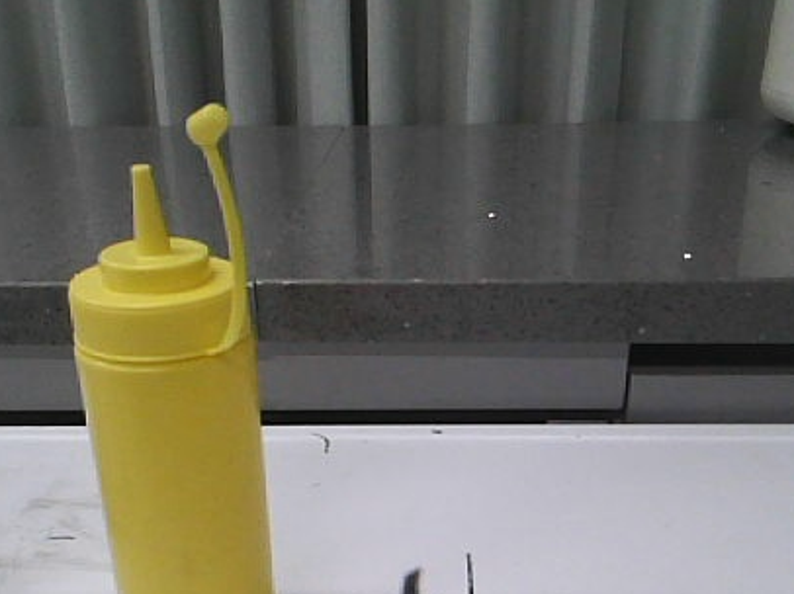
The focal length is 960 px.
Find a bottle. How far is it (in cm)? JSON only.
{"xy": [159, 311], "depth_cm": 31.5}
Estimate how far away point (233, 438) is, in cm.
33.6
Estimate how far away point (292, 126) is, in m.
1.16
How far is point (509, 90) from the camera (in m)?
1.11
